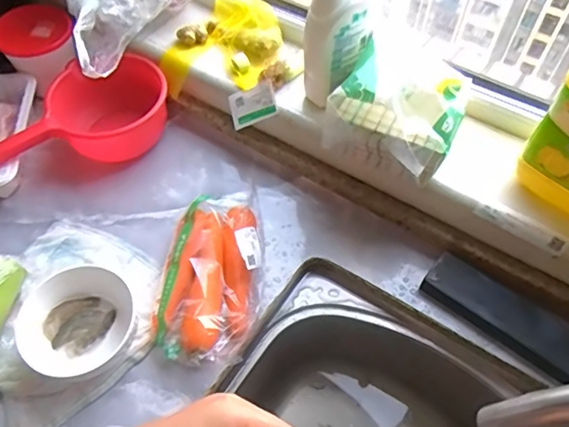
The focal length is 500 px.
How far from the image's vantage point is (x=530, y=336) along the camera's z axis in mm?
577

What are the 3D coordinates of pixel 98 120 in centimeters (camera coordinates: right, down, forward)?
(-29.8, -14.9, 80.0)

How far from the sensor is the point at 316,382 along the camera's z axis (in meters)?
0.750

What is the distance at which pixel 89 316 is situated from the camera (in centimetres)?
60.4

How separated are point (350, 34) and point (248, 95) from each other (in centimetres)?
17.1

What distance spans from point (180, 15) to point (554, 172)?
0.596 m

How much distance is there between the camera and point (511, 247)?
59.9 centimetres

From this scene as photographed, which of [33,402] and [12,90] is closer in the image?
[33,402]

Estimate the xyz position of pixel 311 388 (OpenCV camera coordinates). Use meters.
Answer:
(0.041, 0.261, 0.748)

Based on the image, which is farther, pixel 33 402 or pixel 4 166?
pixel 4 166

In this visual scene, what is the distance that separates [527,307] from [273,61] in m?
0.458

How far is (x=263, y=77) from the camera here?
695mm

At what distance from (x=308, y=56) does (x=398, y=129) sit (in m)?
0.152

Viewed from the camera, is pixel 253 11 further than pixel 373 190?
Yes

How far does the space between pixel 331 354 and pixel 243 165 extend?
0.315 meters

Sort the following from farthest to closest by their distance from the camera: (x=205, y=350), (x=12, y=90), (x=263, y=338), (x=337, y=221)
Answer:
1. (x=12, y=90)
2. (x=337, y=221)
3. (x=263, y=338)
4. (x=205, y=350)

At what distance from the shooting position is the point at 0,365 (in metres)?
0.578

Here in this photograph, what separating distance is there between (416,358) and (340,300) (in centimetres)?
16.7

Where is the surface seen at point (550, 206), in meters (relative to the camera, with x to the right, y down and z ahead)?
(0.319, -0.009, 0.614)

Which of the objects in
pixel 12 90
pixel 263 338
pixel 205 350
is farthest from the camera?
pixel 12 90

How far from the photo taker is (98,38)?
0.733 m

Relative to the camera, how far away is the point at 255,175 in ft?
2.480

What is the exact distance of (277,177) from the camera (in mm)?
743
